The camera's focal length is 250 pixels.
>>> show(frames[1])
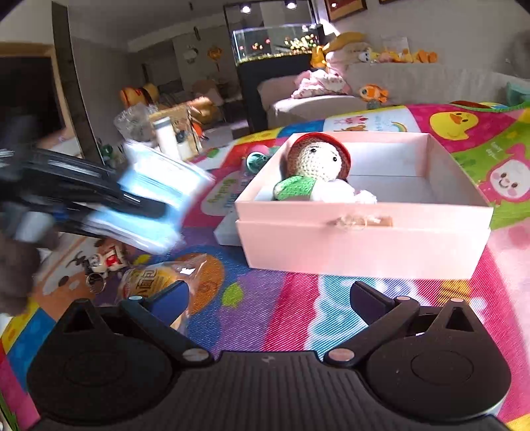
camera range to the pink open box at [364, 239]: 0.15 m
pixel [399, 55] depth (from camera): 1.16 m
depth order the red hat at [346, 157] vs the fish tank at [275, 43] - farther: The fish tank
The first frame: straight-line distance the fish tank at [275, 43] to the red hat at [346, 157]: 2.51 m
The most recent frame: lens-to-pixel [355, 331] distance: 0.15 m
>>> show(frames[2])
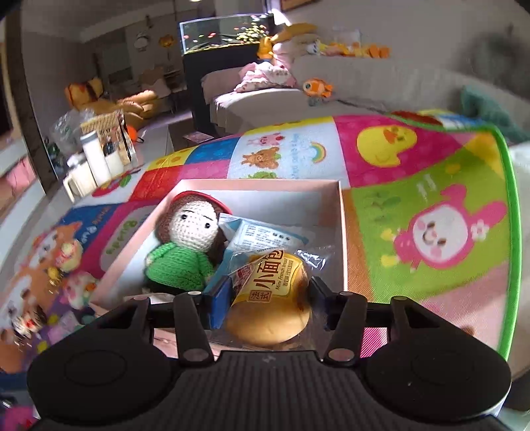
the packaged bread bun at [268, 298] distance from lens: 0.12 m
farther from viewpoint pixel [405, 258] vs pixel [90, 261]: Pixel [90, 261]
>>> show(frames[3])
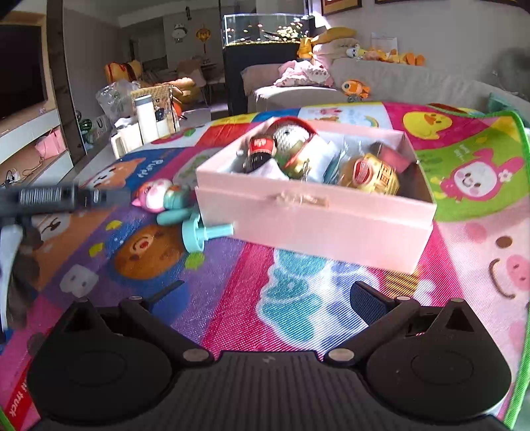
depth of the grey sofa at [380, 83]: 1.19 m
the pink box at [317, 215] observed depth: 0.18 m
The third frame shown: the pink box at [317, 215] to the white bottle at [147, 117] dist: 0.79 m
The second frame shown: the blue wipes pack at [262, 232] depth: 0.22 m
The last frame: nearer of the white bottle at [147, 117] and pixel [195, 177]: Pixel [195, 177]
